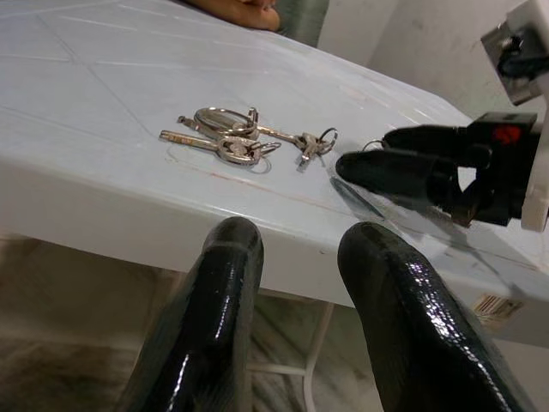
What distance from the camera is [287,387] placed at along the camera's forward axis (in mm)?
874

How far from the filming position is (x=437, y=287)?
0.218 feet

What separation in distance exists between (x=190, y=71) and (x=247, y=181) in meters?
0.18

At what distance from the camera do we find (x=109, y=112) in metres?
0.20

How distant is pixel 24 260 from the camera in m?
0.90

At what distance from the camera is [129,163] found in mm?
168

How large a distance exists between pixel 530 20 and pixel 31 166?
0.25 m

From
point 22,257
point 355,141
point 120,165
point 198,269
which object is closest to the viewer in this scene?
point 198,269

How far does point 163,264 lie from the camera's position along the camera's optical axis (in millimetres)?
177

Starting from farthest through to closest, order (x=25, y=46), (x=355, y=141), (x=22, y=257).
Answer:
(x=22, y=257), (x=355, y=141), (x=25, y=46)

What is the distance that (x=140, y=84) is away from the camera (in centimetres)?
25.3

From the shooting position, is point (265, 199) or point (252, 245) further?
point (265, 199)

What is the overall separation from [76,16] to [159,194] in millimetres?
291

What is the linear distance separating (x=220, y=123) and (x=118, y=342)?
806 millimetres

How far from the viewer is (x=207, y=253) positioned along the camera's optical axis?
78 millimetres

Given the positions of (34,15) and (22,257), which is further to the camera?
(22,257)

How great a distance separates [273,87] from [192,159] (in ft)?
0.73

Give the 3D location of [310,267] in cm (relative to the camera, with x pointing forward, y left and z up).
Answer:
(18.5, -1.5, -3.5)

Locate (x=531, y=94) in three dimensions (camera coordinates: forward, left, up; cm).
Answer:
(19.6, -14.1, 6.0)

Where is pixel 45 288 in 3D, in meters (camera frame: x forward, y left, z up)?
(0.867, 0.599, -0.221)

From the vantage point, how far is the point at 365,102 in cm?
50.7

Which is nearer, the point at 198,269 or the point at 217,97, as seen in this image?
the point at 198,269

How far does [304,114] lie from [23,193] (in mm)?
248
